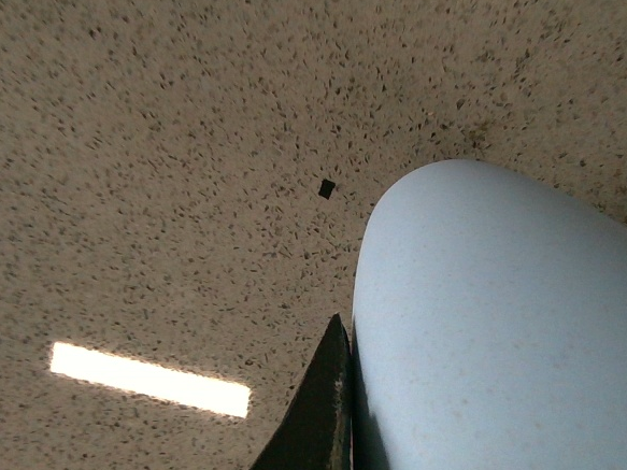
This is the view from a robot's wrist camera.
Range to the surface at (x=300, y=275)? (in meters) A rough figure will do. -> 0.19 m.
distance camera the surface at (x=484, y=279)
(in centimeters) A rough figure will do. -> About 7 cm from the camera.
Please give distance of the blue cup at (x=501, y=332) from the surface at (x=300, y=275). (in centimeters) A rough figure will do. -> It comes to 13 cm.
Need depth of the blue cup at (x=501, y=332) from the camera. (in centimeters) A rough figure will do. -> About 6 cm.
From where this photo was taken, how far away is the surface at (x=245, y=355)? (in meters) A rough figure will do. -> 0.19 m, roughly.
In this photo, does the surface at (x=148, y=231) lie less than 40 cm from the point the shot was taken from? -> Yes.
